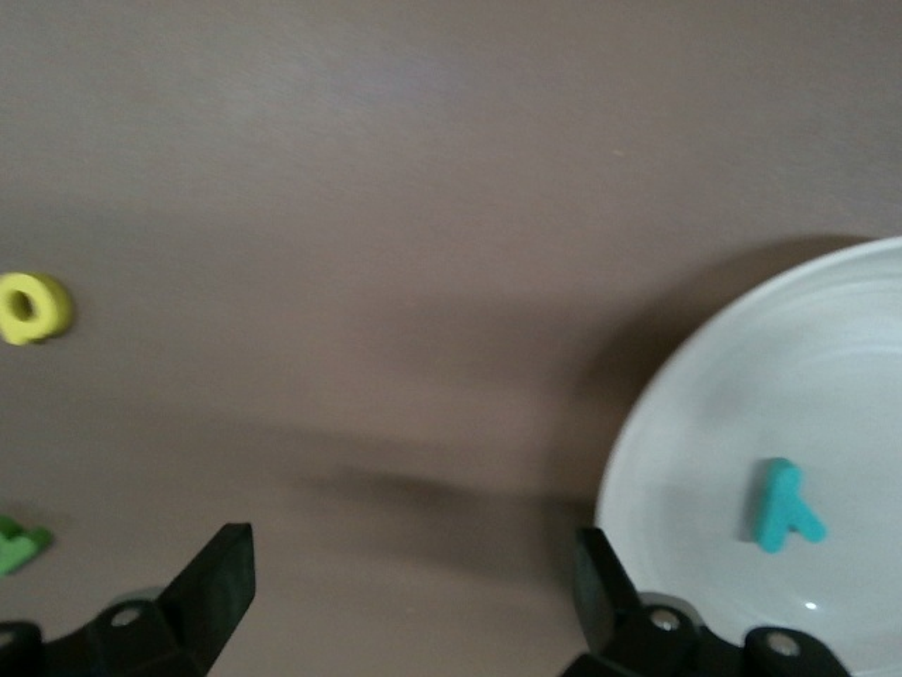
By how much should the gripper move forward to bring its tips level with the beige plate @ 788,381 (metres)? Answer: Something like 0.032 m.
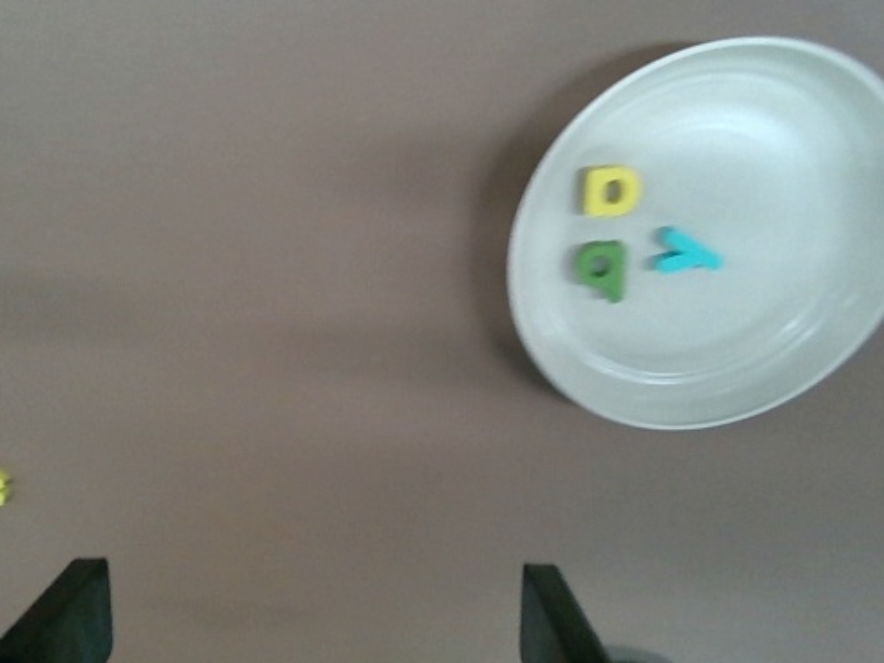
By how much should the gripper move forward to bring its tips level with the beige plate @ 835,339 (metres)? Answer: Something like 0.201 m.
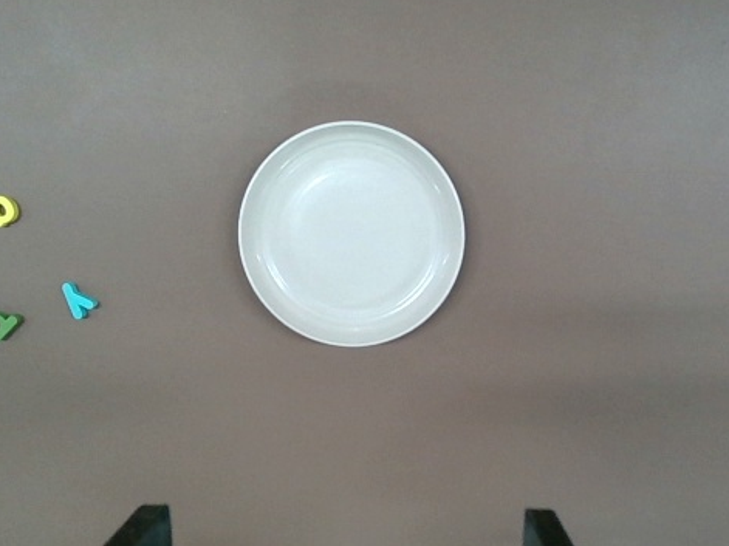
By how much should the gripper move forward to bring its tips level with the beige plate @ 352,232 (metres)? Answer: Something like 0.394 m.
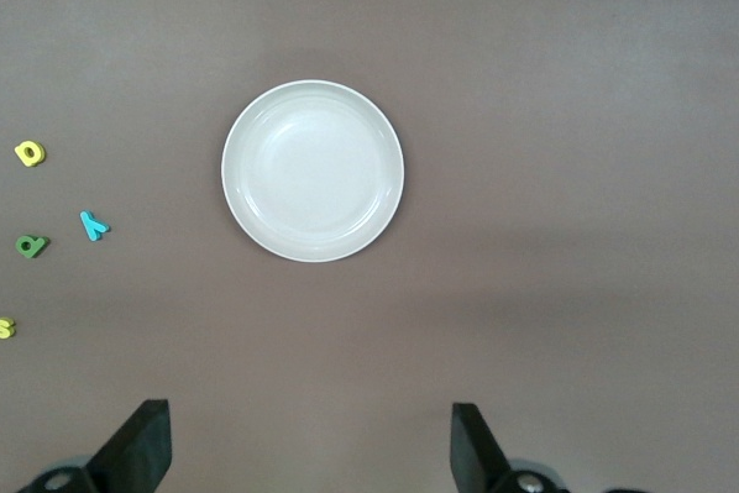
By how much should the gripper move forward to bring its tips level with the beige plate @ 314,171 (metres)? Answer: Something like 0.390 m.
